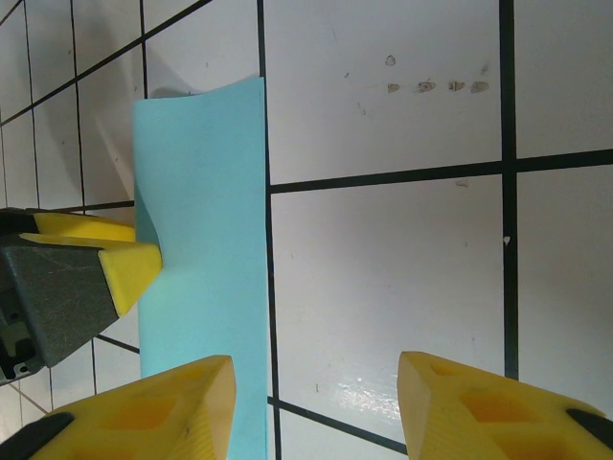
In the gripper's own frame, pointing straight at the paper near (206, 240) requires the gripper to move down.
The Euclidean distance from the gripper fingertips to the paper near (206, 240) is 128 millimetres.
